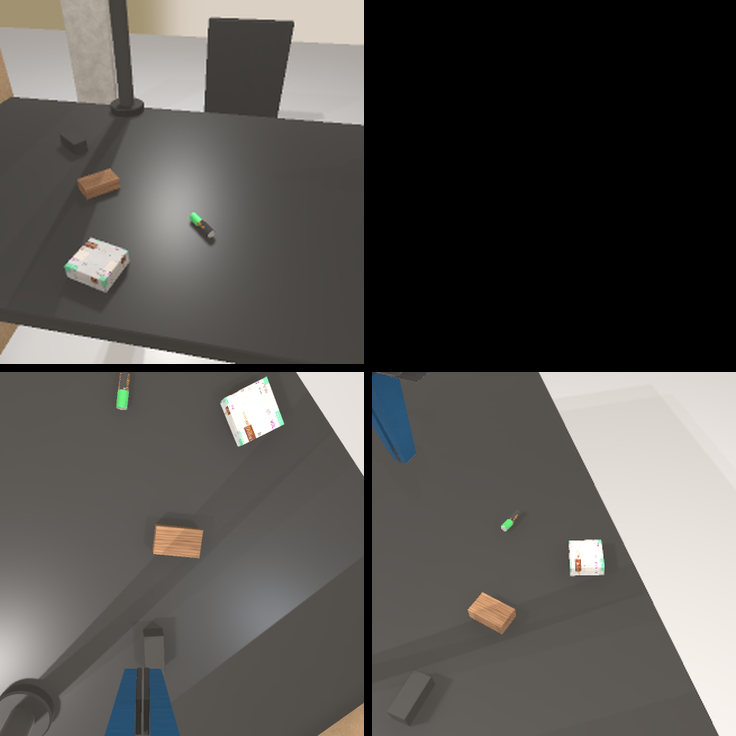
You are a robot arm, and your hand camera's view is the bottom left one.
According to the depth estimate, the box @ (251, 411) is 412 mm from the camera.
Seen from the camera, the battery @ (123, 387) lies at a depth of 390 mm.
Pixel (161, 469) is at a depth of 431 mm.
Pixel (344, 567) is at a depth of 503 mm.
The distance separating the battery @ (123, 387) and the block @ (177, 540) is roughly 207 mm.
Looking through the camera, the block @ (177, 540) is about 433 mm away.
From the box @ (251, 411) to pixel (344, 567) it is 269 mm.
